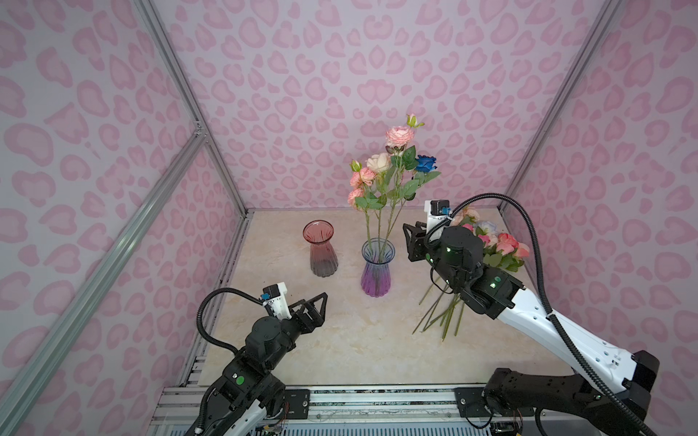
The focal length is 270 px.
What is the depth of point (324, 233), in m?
0.915
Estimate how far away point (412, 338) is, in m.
0.869
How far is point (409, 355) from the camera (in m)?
0.833
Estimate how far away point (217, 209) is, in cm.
108.6
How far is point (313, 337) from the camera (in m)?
0.874
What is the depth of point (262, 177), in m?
1.135
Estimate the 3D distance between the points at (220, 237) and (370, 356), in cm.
74.8
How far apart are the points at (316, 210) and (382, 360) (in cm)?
69.8
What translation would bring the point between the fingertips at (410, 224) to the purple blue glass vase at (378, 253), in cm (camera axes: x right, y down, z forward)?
-6.8, 8.7, 17.7
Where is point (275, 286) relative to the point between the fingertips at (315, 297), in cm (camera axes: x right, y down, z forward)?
-8.3, -4.8, -8.4
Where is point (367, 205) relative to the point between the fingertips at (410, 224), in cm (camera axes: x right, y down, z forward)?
-10.7, -5.7, 6.8
